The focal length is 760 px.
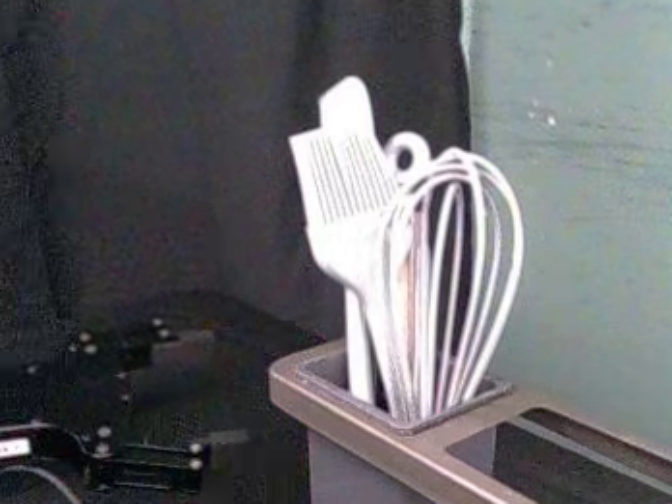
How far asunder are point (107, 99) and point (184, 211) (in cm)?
14.2

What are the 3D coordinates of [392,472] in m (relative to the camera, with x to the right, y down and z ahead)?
(0.018, 0.068, 0.231)

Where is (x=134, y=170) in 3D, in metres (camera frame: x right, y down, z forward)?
(-0.212, -0.084, 0.805)

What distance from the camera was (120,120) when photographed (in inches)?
30.91

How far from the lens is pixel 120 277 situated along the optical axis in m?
0.83

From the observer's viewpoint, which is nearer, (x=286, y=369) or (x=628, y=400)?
(x=286, y=369)

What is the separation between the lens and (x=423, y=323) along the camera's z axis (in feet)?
0.86

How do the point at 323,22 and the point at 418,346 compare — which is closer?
the point at 418,346

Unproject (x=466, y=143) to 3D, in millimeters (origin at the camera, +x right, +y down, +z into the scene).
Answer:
(153, -125, 913)

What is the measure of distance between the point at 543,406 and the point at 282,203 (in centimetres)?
65.4

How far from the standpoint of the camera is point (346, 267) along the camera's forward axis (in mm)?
255

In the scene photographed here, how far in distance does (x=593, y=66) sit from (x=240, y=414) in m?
0.49

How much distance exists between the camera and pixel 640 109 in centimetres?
75.5

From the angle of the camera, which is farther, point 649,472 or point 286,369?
point 286,369

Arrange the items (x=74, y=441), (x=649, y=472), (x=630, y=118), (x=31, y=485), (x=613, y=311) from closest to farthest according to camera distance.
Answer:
(x=649, y=472) → (x=74, y=441) → (x=31, y=485) → (x=630, y=118) → (x=613, y=311)

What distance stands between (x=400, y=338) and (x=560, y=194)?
0.63 m

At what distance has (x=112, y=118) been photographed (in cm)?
78.1

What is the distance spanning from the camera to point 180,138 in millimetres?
817

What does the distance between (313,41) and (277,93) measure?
70mm

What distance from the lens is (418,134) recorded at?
2.944ft

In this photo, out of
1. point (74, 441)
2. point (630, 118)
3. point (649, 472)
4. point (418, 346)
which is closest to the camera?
point (649, 472)

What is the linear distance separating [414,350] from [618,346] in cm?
64.0

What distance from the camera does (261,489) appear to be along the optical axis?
0.49 m
